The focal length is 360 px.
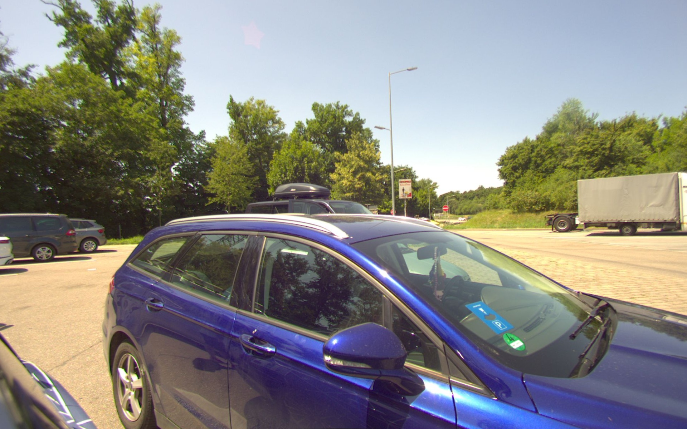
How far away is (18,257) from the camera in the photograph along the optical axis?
40.1 feet

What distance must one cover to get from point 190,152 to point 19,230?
2966 cm

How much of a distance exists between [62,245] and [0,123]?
14.5m

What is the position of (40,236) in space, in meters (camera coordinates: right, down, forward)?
(-10.49, 0.78, 12.60)

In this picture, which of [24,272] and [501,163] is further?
[501,163]

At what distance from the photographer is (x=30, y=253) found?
12619 millimetres

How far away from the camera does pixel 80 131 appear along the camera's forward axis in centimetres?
2491

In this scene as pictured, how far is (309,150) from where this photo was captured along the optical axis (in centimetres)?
3648

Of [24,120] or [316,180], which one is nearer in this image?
[24,120]

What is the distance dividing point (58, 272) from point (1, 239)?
1669 millimetres

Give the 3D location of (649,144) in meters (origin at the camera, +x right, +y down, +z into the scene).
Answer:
(33.42, -7.14, 38.29)

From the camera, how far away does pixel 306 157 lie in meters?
36.0

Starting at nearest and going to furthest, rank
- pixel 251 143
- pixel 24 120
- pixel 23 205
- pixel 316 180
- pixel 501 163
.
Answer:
pixel 23 205, pixel 24 120, pixel 316 180, pixel 251 143, pixel 501 163

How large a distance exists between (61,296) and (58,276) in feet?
11.3

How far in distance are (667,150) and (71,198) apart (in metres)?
51.0

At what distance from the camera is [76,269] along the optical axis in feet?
35.7

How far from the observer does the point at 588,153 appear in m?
37.3

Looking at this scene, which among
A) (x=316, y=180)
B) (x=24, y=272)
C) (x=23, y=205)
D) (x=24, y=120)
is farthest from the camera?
(x=316, y=180)

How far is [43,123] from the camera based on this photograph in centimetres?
2562

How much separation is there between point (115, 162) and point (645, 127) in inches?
1991

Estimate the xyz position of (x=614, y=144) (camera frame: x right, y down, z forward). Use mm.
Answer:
(27725, -6654, 35747)

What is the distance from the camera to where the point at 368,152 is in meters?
24.3

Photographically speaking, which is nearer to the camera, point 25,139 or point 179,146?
point 25,139
